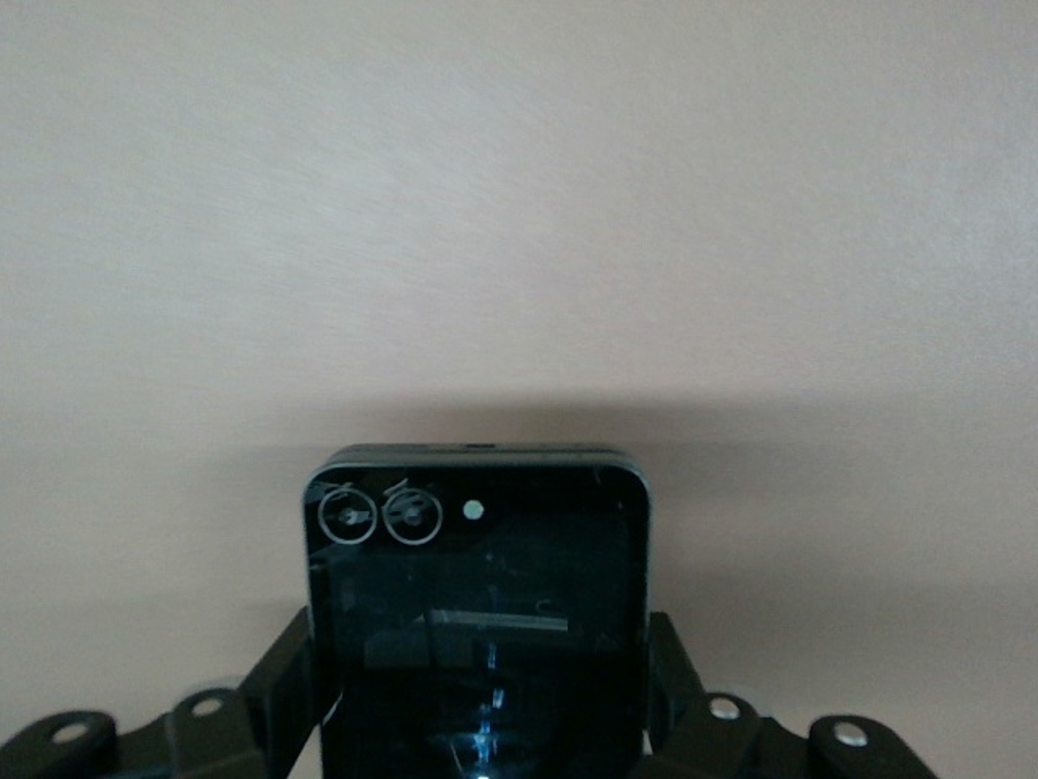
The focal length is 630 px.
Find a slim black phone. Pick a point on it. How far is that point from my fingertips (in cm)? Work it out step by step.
Where the fingertips would meet: at (484, 634), depth ≈ 16.4 cm
Slim black phone: at (480, 568), depth ≈ 12.9 cm
Forward = object depth − fingertip depth = 12.9 − 16.4 = -3.5 cm
Right of the fingertips ≈ 0.1 cm
Down from the fingertips ≈ -2.7 cm
Distance = √(forward² + right² + down²) = √((-3.5)² + 0.1² + (-2.7)²) = 4.4 cm
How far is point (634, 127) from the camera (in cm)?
17.2
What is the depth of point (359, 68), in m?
0.167
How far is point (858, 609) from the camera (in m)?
0.194
